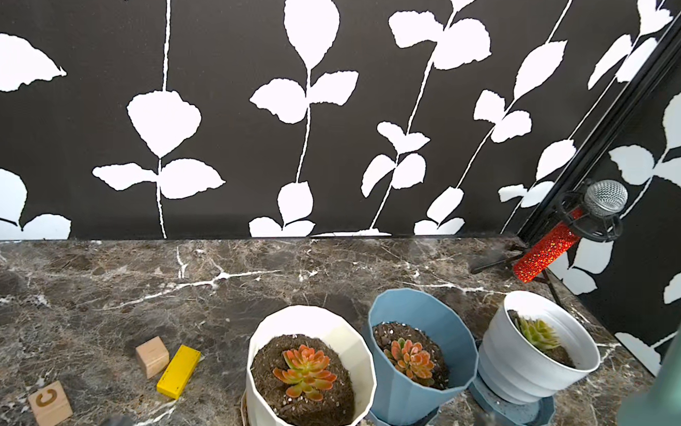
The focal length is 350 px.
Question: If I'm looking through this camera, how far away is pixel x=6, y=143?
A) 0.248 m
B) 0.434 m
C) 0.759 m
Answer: B

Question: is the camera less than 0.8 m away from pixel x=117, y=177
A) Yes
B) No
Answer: A

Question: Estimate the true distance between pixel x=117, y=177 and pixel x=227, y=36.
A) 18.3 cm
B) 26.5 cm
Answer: B

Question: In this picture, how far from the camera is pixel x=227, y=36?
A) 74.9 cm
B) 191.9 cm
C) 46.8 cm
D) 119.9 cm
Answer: C

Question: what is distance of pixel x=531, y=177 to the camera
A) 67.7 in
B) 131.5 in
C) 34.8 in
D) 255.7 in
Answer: C

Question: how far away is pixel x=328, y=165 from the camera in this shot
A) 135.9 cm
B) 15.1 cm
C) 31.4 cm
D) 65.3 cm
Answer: D

